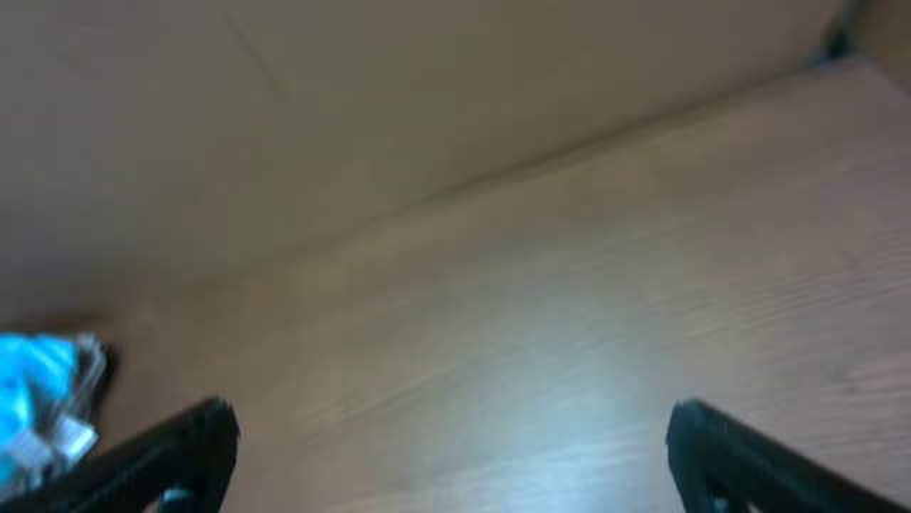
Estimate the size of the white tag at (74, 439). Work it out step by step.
Physical size: about 5.7 cm
Endpoints: (55, 420), (86, 450)
Apparent size = sqrt((86 - 55)^2 + (450 - 420)^2) = 43 px
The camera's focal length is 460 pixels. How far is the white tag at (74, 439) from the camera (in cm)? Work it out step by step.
Depth = focal length * physical size / apparent size = 460 * 5.7 / 43 = 61.0 cm
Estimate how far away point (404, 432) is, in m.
0.544
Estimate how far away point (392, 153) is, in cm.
59.5
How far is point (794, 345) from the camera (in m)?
0.468
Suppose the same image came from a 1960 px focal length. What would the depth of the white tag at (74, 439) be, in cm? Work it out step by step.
Depth = focal length * physical size / apparent size = 1960 * 5.7 / 43 = 259.8 cm
